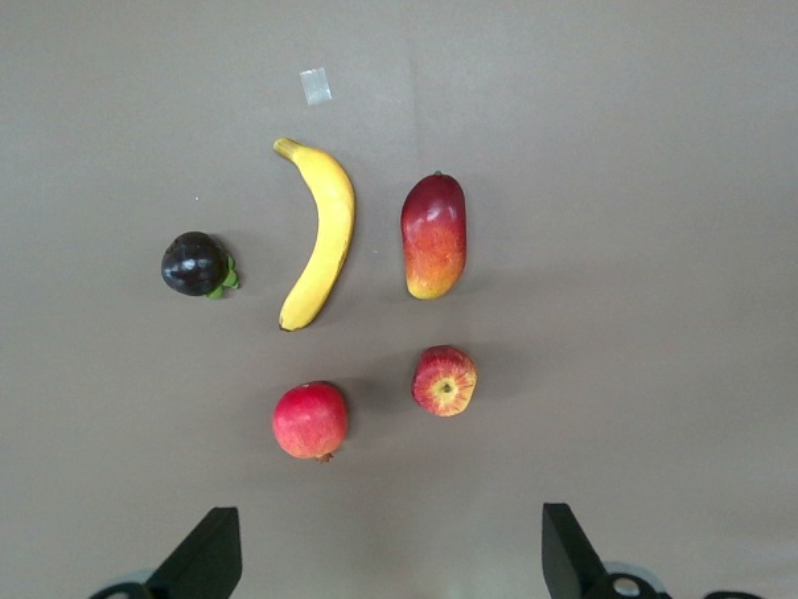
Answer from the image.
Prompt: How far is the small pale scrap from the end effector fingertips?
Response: 44 cm

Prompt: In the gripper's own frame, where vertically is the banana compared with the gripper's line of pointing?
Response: 16 cm up

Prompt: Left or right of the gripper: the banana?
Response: left

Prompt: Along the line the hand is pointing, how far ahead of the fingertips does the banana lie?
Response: 34 cm

